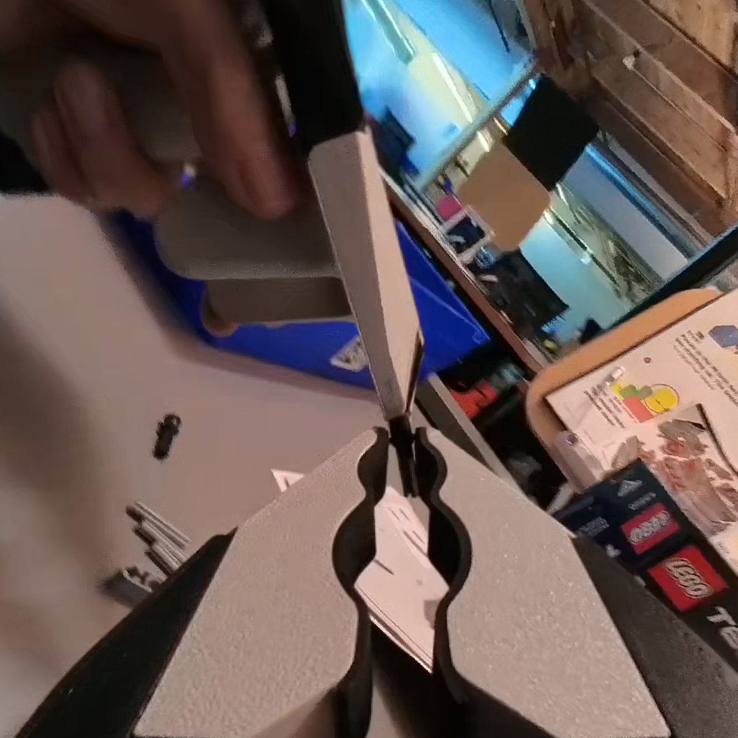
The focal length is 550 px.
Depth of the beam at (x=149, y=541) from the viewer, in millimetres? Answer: About 189 millimetres from the camera.
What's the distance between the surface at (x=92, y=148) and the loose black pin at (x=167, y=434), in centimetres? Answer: Around 10.7 centimetres, point to point.
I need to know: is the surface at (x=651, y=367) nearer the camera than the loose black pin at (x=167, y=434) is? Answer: no
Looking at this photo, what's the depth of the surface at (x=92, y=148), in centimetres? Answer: Roughly 17.1 centimetres from the viewpoint.
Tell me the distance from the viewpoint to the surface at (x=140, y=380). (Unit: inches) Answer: 10.2 inches from the camera.
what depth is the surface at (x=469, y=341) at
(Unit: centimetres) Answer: Around 51.9 centimetres.
